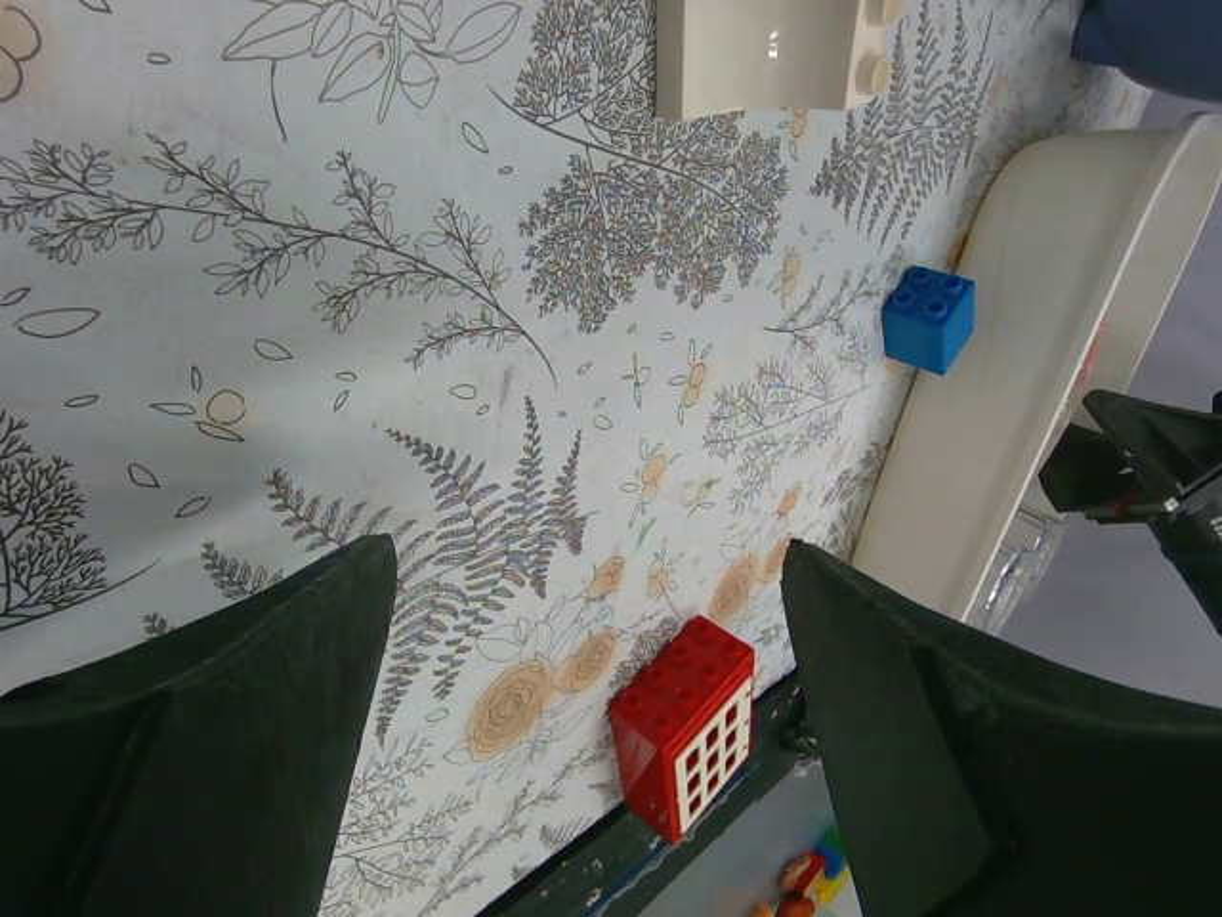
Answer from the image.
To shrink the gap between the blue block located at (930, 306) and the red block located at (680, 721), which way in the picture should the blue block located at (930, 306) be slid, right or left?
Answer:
Left
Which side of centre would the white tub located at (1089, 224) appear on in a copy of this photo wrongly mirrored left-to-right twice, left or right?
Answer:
Right
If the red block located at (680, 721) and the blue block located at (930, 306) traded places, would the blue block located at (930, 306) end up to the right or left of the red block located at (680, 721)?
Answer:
Left
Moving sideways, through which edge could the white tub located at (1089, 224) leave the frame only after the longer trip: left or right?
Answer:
Left
